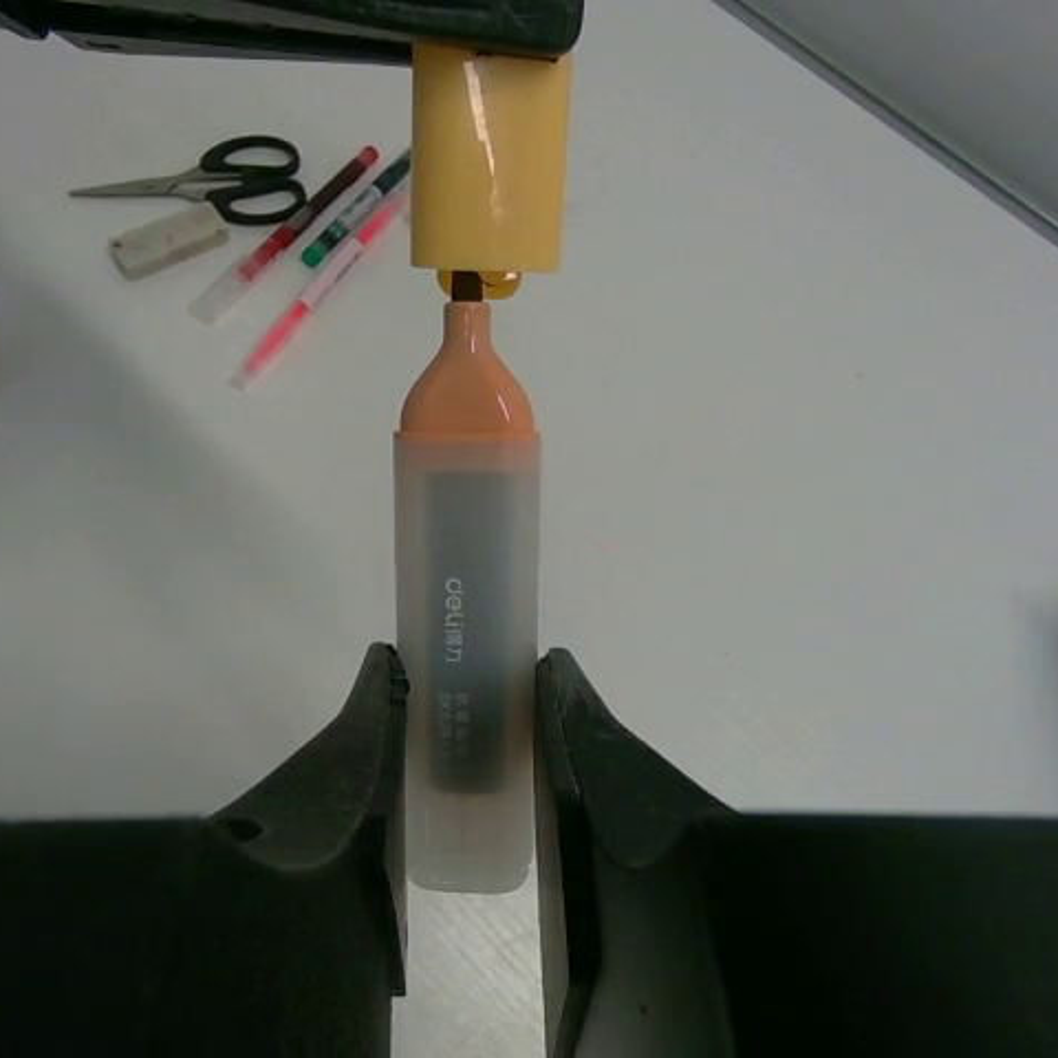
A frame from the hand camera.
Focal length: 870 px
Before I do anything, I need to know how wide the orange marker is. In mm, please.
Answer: About 21 millimeters.
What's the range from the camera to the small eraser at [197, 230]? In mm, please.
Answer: The depth is 423 millimeters.
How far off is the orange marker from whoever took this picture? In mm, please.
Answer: The depth is 124 millimeters.
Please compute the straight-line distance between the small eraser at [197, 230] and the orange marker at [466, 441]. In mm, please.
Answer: I get 357 millimeters.
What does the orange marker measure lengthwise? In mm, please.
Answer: It comes to about 95 millimeters.
